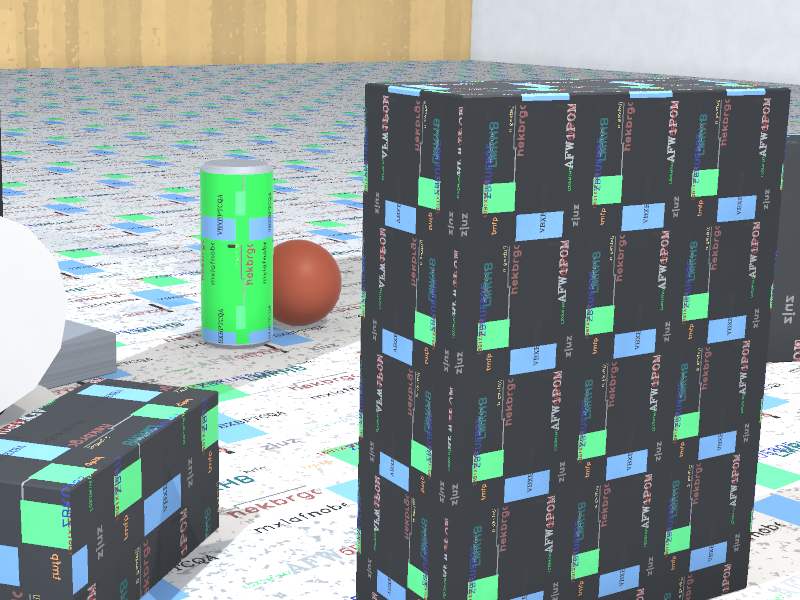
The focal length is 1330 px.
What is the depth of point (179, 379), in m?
0.899
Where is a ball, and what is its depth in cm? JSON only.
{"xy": [304, 282], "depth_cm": 101.3}
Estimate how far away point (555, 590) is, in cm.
53.6
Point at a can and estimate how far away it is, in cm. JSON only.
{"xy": [236, 253], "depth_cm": 95.8}
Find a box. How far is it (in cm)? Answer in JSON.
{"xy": [564, 336], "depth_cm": 51.1}
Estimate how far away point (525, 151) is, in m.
0.483
